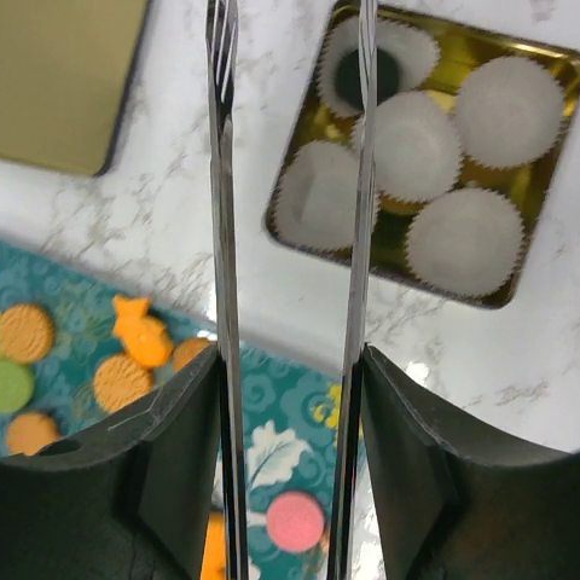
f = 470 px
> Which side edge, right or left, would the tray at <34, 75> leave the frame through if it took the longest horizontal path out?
right
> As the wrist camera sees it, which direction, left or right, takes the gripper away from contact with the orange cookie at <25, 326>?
right
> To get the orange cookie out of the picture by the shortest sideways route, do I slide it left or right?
left
